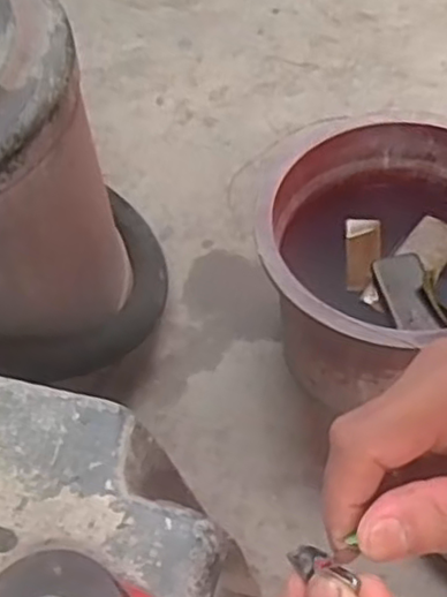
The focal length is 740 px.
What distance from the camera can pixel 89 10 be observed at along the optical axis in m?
1.21

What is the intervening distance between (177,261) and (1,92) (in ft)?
1.34

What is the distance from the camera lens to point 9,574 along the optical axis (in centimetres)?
34.6

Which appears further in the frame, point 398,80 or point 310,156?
point 398,80

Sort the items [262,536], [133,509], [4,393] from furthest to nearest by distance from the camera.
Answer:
1. [262,536]
2. [4,393]
3. [133,509]

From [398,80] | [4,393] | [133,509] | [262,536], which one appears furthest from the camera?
[398,80]

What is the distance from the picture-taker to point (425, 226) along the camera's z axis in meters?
0.79

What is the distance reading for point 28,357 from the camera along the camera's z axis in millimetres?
710

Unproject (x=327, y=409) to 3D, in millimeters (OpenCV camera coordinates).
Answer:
(117, 127, 829)

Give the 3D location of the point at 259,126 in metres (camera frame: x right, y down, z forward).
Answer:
(0.050, -0.237, 1.087)

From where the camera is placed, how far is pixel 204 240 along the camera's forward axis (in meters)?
0.97

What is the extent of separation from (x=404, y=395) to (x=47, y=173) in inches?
17.26

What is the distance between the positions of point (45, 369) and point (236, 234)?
35.5 centimetres

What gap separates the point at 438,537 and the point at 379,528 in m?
0.02

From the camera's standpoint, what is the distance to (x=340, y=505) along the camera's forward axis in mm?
244

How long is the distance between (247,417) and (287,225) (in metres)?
0.22

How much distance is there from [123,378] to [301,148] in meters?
0.32

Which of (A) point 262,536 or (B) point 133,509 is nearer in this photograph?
(B) point 133,509

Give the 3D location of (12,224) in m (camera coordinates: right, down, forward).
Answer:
(-0.170, -0.058, 0.606)

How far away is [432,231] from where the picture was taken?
792 mm

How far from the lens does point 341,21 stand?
47.21 inches

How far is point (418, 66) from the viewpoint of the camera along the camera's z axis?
1.12m

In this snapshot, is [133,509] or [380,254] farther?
[380,254]
